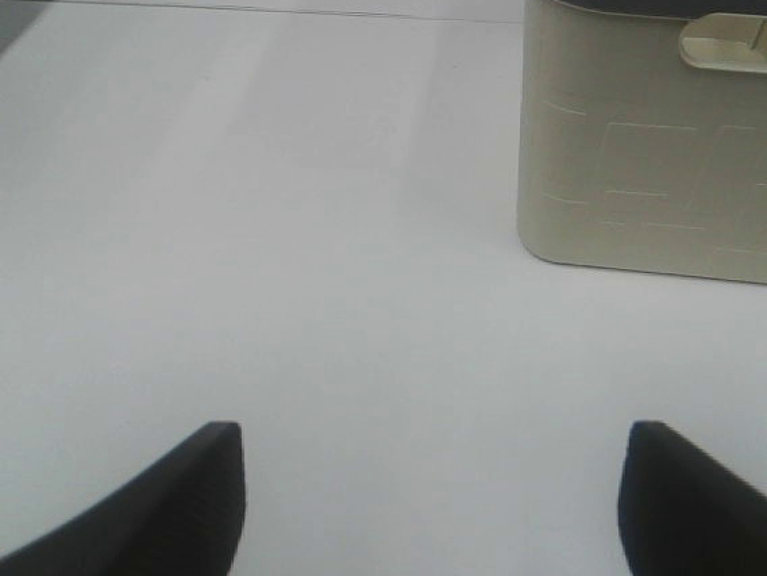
How far away along the pointing direction is the beige bin at pixel (682, 172) from the gripper fingertips, in cm? Roughly is fine. -> The forward distance from the fingertips along the tool axis to the beige bin at pixel (682, 172) is 29cm.
is the beige bin at pixel (682, 172) left of the jaws
Reply YES or NO. -> NO
